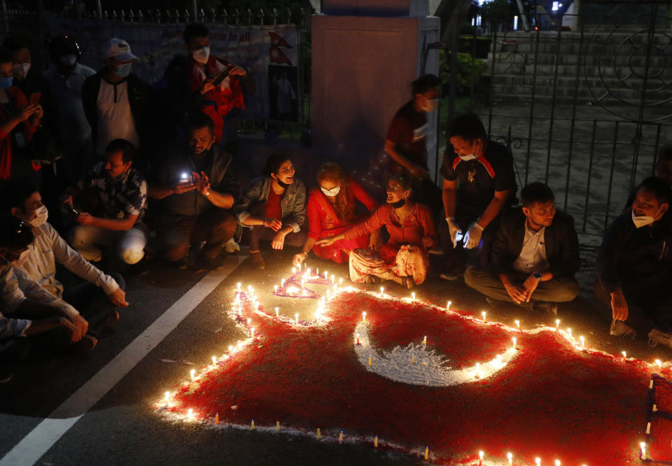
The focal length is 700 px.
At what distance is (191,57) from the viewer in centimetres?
708

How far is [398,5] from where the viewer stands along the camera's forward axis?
290 inches

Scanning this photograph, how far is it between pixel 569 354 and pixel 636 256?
1.01m

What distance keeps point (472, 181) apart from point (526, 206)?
874mm

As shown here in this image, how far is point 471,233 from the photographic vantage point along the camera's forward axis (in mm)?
6215

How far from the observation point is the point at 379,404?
14.7 feet

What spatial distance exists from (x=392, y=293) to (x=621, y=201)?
4322 mm

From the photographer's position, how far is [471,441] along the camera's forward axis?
4.09 metres

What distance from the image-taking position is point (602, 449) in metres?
4.01

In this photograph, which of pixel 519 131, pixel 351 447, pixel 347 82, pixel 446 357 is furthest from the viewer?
pixel 519 131

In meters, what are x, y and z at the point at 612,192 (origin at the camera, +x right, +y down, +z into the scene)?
(3.67, -0.54, 9.33)

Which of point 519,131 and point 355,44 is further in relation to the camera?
point 519,131

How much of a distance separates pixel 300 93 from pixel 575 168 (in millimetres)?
5061

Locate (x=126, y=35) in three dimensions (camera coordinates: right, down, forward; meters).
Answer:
(-2.56, -2.42, 8.57)

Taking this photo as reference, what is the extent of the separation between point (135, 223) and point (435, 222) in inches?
115

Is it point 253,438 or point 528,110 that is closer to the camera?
point 253,438

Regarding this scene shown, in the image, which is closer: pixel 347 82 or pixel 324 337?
pixel 324 337

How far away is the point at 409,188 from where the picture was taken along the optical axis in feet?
20.7

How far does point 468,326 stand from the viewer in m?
5.58

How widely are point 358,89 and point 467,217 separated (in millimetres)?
1989

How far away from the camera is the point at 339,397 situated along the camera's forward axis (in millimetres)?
4570

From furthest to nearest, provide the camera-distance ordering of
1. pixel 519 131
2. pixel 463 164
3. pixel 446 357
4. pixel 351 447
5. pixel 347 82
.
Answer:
1. pixel 519 131
2. pixel 347 82
3. pixel 463 164
4. pixel 446 357
5. pixel 351 447

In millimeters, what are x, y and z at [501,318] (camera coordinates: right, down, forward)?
(1350, 699, 5723)
